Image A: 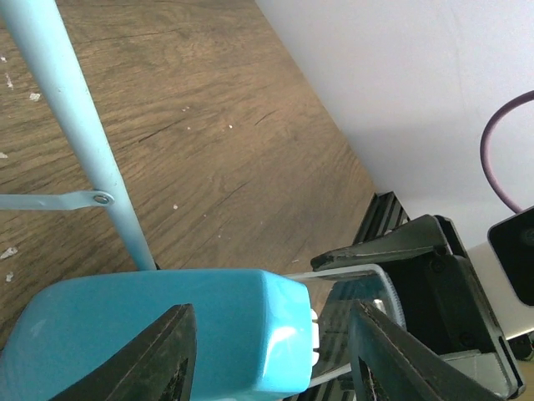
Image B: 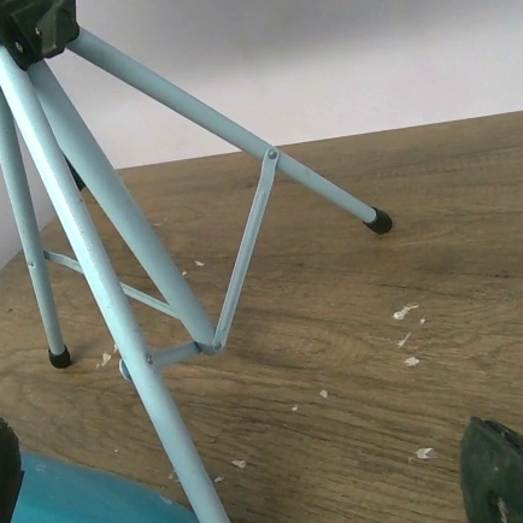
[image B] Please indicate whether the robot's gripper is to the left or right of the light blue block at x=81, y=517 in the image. Right
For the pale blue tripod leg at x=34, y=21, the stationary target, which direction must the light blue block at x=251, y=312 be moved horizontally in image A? Left
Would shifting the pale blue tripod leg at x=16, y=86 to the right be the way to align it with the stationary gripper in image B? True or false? True
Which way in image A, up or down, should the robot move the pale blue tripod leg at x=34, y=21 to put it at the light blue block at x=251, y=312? Down
